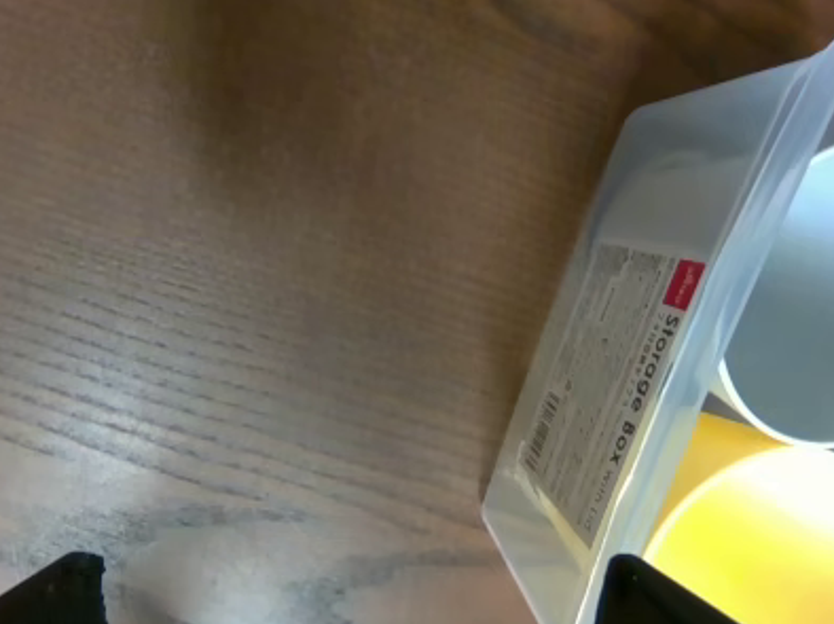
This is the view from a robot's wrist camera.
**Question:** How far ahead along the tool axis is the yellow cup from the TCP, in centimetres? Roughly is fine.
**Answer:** 9 centimeters

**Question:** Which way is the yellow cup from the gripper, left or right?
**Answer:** right

